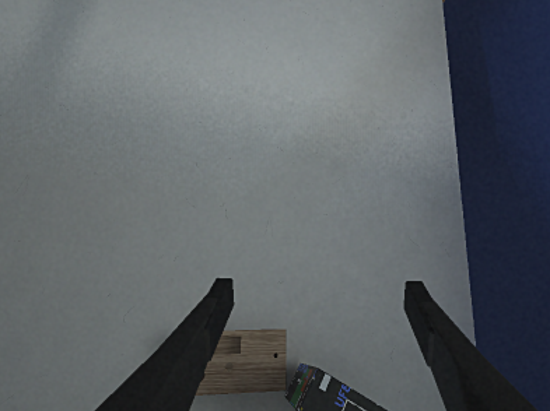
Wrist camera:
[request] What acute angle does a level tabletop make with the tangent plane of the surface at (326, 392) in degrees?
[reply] 0°
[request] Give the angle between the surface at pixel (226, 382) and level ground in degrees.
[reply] 0°
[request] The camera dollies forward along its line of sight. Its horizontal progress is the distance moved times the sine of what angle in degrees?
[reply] 22°
